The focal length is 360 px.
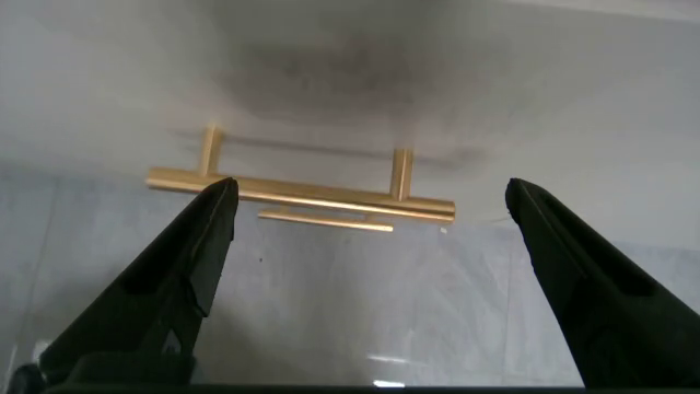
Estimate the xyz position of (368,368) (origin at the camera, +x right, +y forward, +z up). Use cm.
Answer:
(3.2, 55.6, -27.0)

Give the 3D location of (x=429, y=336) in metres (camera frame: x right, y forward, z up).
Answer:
(0.127, 0.557, -0.221)

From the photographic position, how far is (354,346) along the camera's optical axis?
55.7 centimetres

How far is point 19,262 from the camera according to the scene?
0.575 meters

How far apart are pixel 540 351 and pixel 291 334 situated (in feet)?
1.274

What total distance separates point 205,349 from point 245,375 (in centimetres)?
7.5

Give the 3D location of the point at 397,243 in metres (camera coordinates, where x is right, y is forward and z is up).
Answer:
(0.080, 0.573, -0.078)

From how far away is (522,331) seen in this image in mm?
559

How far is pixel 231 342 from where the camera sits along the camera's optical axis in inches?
21.93

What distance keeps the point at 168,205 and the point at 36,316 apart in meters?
0.266

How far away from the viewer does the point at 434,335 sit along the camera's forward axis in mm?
557

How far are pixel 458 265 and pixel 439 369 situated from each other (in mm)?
163

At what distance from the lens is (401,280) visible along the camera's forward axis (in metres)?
0.566

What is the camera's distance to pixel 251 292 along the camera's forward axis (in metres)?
0.563

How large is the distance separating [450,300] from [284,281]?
10.26 inches

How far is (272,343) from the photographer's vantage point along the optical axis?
55.7 cm

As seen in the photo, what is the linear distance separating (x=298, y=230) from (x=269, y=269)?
76 mm

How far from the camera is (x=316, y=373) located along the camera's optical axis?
0.557 m
